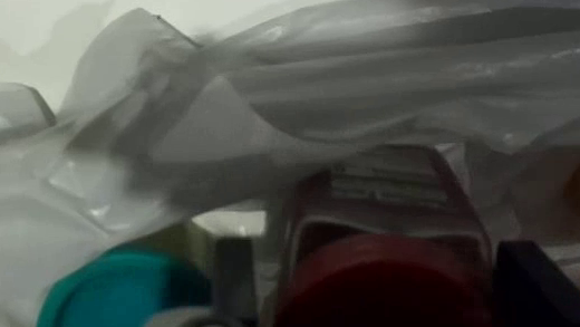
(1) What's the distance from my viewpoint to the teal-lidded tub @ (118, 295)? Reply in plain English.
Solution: The picture puts the teal-lidded tub @ (118, 295) at a depth of 19.3 cm.
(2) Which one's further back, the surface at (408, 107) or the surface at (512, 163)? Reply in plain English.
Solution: Of the pair the surface at (408, 107) and the surface at (512, 163), the one farther out is the surface at (512, 163).
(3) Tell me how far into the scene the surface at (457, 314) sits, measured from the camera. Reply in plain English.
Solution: The camera is separated from the surface at (457, 314) by 15.8 cm.
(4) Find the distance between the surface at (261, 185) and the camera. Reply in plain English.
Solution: Looking through the camera, the surface at (261, 185) is about 18.7 cm away.
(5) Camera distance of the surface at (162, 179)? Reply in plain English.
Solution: The surface at (162, 179) lies at roughly 18.1 cm from the camera.
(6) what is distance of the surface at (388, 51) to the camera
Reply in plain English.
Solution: By my estimate, the surface at (388, 51) is 20.9 cm from the camera.
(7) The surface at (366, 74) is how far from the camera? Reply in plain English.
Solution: The depth of the surface at (366, 74) is 19.9 cm.
